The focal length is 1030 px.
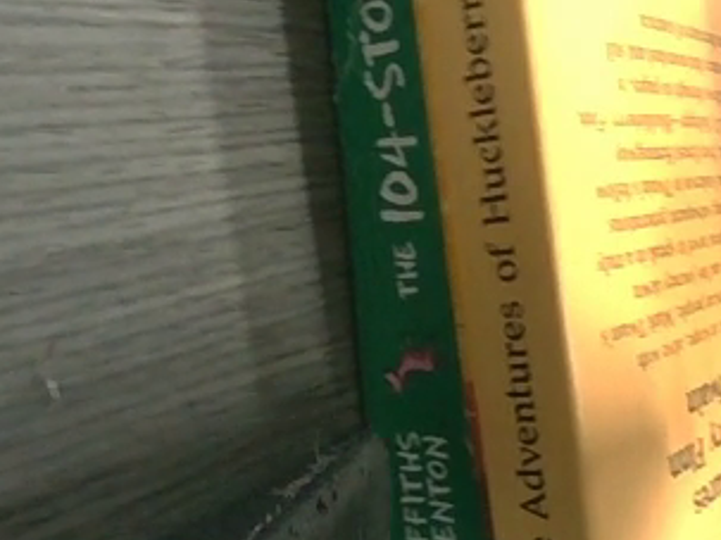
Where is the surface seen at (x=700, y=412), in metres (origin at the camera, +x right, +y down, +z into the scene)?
(0.054, 0.023, 0.157)

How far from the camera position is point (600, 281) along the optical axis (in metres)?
0.14

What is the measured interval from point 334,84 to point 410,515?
0.07 m

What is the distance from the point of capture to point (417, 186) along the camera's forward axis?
0.496ft

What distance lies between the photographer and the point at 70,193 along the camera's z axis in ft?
0.43

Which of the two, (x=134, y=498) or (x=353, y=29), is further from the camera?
(x=353, y=29)

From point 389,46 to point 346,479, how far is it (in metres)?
0.06

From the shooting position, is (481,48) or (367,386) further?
(367,386)

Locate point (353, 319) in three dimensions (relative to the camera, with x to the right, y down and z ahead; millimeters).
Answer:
(0, 8, 163)

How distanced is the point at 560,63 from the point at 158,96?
0.05 meters

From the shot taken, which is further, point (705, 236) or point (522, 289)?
point (705, 236)

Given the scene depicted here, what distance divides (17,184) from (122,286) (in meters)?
0.02

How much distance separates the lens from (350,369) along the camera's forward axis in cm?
16.2

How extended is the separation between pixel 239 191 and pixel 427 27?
0.03 metres

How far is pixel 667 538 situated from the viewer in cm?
14.5

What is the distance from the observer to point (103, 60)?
0.14 meters

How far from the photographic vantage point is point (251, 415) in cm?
14.7

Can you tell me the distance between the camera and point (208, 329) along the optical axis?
0.470ft

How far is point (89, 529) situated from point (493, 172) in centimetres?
6.5

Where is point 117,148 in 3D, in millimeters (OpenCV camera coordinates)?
(-28, -14, 135)

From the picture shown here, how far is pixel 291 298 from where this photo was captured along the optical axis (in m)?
0.15
